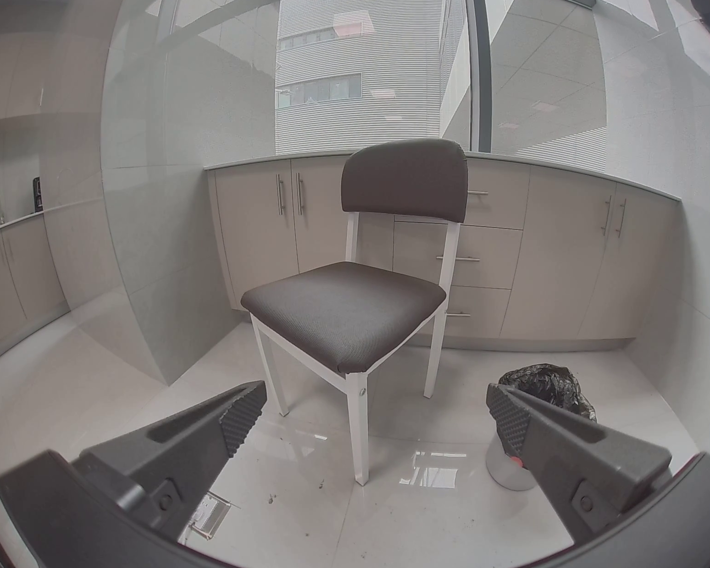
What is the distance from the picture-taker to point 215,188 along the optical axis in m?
0.884

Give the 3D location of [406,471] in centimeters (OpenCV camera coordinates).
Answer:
(12.8, 50.9, 53.4)

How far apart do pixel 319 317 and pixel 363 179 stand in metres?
0.434

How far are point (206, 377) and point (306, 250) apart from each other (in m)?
0.661

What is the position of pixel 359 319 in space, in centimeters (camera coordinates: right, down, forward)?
(0.8, 6.5, 43.8)

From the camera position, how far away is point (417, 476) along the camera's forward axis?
516 mm

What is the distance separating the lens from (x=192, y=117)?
706mm

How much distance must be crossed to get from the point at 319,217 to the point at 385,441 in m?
0.770

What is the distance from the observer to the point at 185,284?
2.787 ft

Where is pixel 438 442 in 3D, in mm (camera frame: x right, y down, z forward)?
(238, 473, 605)

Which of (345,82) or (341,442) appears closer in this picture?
(341,442)

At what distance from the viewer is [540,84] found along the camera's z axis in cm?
75.6

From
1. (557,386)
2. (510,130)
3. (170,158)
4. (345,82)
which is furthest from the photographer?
(345,82)

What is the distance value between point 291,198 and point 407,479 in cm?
96.2

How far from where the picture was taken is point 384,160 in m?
0.591

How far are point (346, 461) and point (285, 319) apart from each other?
0.463 meters

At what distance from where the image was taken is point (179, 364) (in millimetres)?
834

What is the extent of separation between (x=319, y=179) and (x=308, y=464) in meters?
0.890

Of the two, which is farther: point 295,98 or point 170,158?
point 295,98

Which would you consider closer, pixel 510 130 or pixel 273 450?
pixel 273 450

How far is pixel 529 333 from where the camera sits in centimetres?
81.6

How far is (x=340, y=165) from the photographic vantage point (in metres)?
0.742

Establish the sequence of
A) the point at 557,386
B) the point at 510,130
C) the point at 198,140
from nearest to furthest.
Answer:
the point at 557,386 < the point at 198,140 < the point at 510,130
